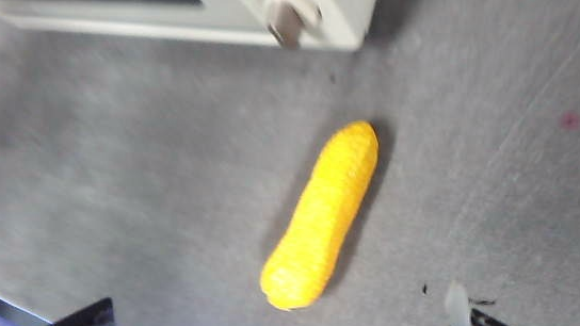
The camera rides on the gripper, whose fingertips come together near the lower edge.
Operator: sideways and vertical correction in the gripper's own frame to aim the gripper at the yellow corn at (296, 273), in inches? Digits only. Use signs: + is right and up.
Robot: 0.2, -2.8
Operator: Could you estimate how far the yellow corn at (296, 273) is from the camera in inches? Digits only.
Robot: 12.1
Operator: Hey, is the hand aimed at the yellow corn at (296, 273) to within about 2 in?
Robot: No
